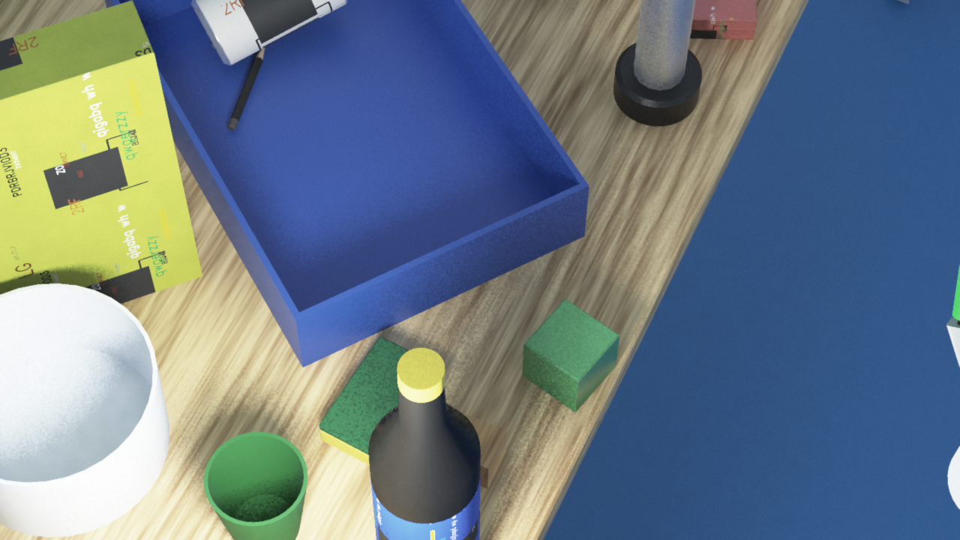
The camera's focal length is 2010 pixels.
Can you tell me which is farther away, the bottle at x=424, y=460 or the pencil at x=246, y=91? the pencil
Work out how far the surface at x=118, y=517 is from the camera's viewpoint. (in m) 1.53 meters
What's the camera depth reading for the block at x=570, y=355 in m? 1.55 meters
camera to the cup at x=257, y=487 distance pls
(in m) 1.53 meters
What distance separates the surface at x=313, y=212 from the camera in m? 1.68 meters
